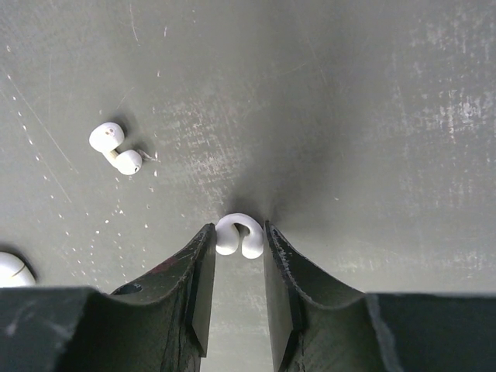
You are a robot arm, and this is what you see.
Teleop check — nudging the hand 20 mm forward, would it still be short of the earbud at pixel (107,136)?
yes
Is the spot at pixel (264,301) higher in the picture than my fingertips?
No.
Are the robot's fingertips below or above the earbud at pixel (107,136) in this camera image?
In the camera image, the robot's fingertips are below the earbud at pixel (107,136).
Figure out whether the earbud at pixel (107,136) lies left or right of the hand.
That's left.
